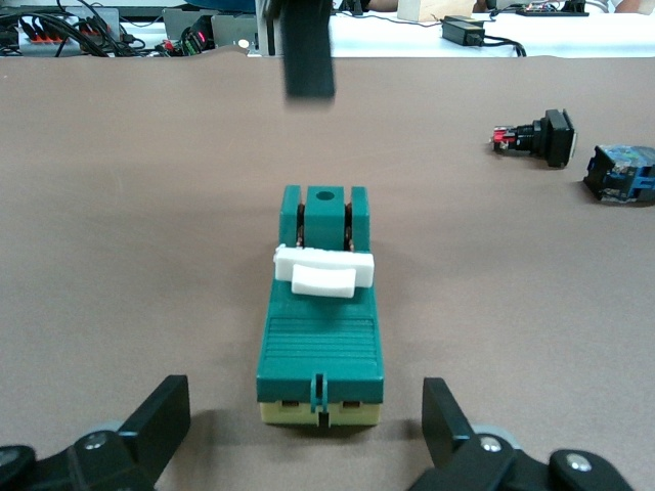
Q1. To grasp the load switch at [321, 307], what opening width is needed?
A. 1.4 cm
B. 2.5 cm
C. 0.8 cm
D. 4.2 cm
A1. D

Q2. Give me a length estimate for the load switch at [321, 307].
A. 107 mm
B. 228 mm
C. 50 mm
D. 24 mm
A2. A

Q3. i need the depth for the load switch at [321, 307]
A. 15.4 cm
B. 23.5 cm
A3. A

